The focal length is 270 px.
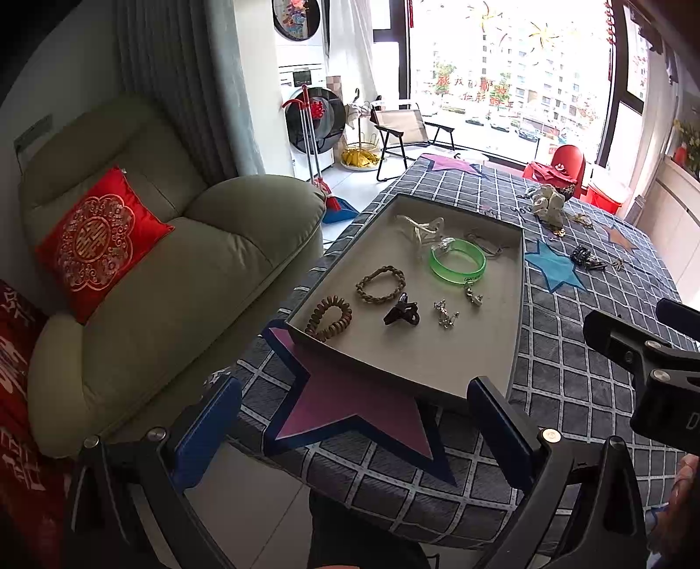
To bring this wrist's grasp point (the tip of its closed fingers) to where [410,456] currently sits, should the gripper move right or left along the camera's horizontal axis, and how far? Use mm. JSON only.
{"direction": "right", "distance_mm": 47}

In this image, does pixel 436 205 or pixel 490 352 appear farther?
pixel 436 205

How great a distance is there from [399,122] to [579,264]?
1.646m

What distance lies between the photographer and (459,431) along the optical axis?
19.9 cm

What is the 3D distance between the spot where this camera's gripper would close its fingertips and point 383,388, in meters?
0.116

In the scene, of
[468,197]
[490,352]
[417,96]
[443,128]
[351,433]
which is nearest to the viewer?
[351,433]

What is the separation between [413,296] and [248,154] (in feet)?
2.805

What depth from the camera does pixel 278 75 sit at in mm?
867

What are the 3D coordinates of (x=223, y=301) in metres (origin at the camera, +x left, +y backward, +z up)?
(0.260, -0.502, -0.003)

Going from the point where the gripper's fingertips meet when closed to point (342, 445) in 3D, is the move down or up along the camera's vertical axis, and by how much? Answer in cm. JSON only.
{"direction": "down", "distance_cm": 8.4}

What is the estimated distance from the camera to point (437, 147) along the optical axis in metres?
1.649

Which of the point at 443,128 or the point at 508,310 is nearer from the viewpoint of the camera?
the point at 508,310

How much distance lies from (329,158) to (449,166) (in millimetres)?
1623

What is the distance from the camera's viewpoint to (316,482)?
0.185 meters

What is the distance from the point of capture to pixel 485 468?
0.172 m

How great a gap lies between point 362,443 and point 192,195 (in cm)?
101.6

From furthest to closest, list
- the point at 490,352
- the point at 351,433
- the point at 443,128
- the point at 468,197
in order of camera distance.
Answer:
the point at 443,128
the point at 468,197
the point at 490,352
the point at 351,433

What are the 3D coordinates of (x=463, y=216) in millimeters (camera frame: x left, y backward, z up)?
(-170, -377, 129)

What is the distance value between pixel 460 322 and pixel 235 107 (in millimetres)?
927

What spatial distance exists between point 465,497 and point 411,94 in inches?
98.31

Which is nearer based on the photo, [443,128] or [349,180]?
[443,128]

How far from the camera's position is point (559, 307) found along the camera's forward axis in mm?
280

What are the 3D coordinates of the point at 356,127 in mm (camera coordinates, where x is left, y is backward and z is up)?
(-31, -1867, 1394)

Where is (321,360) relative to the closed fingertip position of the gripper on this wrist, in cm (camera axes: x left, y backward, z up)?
(3.1, -12.9, -2.4)

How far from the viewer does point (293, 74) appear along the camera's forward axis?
1215 mm

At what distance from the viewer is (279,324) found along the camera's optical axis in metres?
0.290

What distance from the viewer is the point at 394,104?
1609mm
